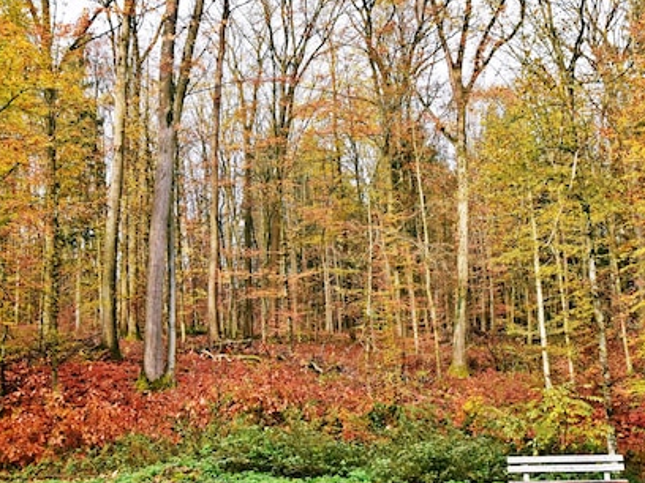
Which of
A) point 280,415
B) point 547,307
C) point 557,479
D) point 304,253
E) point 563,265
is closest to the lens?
point 557,479

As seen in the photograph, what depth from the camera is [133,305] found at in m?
22.9

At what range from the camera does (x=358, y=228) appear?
745 inches

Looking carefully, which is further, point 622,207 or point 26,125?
point 26,125

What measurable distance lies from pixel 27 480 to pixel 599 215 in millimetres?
10569

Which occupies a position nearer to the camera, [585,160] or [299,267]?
[585,160]

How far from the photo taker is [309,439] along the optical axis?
34.4 feet

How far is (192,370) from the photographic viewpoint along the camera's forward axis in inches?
629

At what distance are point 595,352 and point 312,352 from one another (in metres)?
9.38

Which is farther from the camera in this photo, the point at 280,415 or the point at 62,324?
the point at 62,324

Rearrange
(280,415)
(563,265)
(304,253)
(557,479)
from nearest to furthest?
(557,479)
(280,415)
(563,265)
(304,253)

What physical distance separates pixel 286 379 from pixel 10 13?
10.1 metres

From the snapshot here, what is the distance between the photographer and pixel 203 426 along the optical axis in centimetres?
1203

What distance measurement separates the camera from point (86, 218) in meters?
22.3

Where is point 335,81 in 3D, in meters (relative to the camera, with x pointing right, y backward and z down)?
(0.58, -24.50, -6.55)

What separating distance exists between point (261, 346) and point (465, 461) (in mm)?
11444

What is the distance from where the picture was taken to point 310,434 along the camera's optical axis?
10841 millimetres

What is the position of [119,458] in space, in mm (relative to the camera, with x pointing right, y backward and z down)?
(-3568, -10895, 3851)

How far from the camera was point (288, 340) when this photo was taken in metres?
23.0

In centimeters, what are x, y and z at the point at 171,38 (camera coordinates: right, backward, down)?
(-360, -1486, -490)

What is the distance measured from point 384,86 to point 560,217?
1056cm

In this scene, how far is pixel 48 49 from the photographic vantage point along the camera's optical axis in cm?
1527

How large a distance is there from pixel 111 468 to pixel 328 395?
4947 mm
